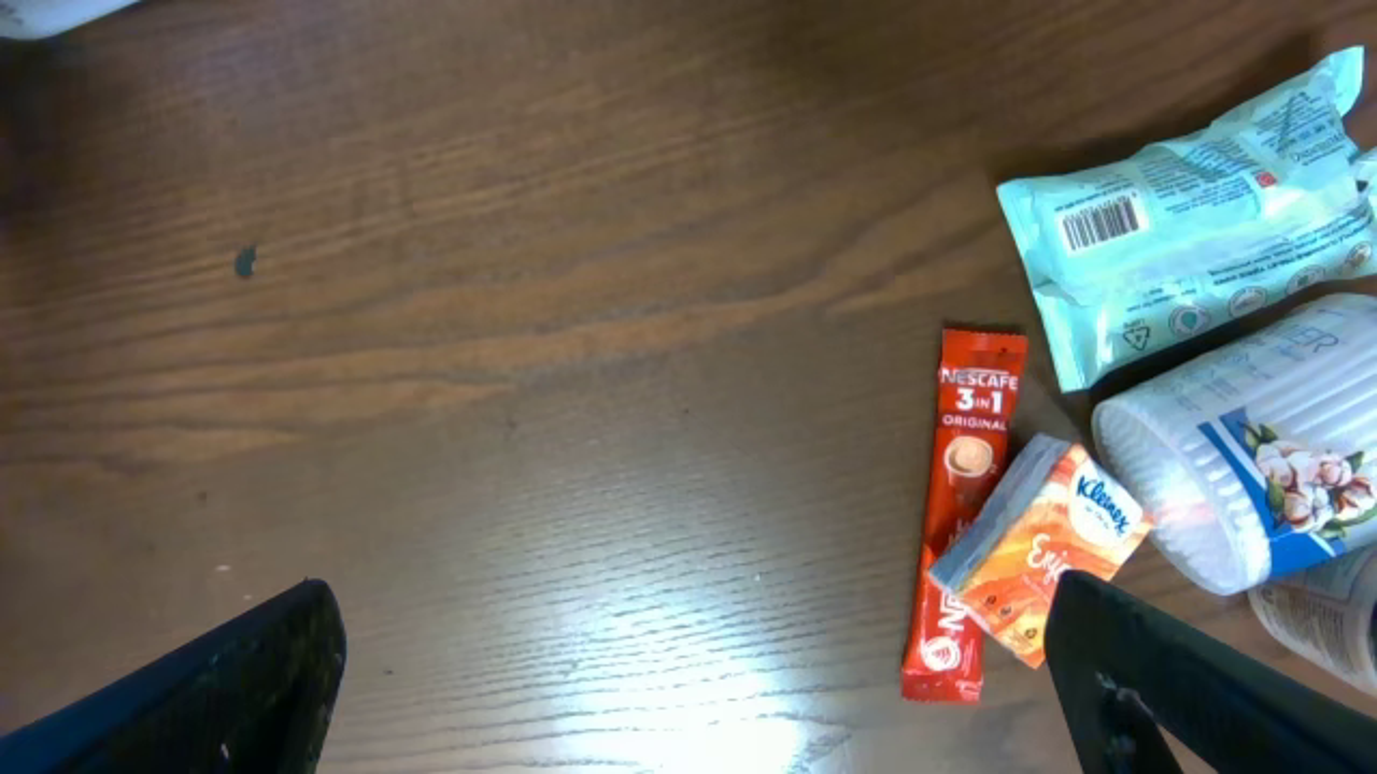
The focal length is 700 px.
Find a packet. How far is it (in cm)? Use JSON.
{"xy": [1173, 237], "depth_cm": 25.3}
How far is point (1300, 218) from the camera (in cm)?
24.2
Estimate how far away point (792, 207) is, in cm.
29.5
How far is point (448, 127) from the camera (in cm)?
30.7
